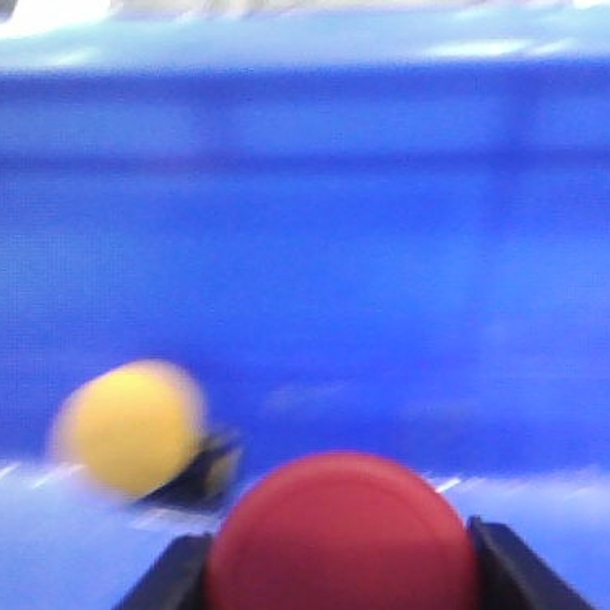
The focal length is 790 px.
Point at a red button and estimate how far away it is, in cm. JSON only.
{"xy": [343, 568], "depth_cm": 9.8}
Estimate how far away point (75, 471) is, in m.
0.217
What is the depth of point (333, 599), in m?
0.097
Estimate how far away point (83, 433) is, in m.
0.219
